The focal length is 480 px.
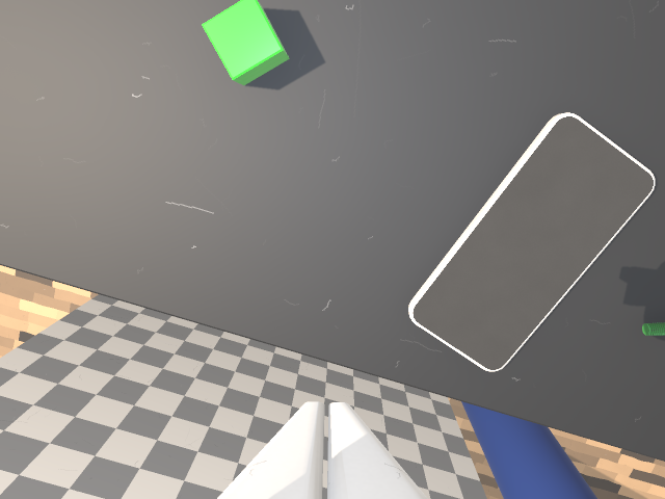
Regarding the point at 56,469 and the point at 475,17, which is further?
the point at 56,469

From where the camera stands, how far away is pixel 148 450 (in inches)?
25.86

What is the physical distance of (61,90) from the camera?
0.287 meters

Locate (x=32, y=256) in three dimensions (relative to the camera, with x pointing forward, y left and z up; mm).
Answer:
(311, 194, -4)

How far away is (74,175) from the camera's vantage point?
0.298 meters

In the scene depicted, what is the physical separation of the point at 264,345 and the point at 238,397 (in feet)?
0.721

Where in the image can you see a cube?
[245,41]

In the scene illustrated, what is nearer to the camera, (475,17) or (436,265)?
(475,17)

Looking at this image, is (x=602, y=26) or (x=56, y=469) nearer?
(x=602, y=26)

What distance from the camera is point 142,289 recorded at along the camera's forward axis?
31.4 cm

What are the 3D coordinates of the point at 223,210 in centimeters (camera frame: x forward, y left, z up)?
(30.1, 6.8, 2.4)

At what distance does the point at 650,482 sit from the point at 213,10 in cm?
143.3

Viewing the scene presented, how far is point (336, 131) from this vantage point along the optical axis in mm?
288

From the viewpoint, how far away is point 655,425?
328 mm

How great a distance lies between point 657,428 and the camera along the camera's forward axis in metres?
0.328

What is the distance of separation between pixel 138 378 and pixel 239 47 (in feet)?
2.285

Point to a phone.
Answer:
(531, 241)

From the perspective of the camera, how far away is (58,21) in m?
0.278
